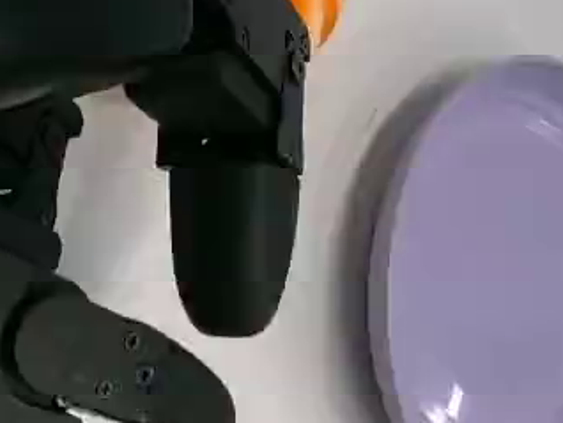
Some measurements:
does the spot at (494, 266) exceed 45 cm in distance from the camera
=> No
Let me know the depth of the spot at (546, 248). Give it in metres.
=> About 0.328 m
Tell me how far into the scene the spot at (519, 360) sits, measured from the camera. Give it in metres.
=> About 0.314 m
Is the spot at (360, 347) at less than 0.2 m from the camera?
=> No
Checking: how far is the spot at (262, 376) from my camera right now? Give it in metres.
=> About 0.234 m
